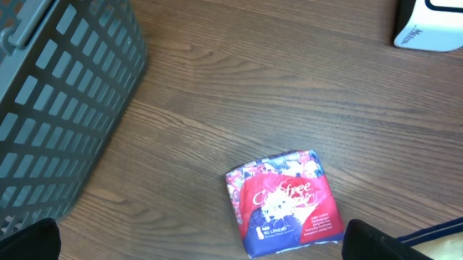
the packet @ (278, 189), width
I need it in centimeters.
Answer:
roughly 12.7 centimeters
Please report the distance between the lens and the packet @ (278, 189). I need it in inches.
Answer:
Estimated at 14.1 inches.
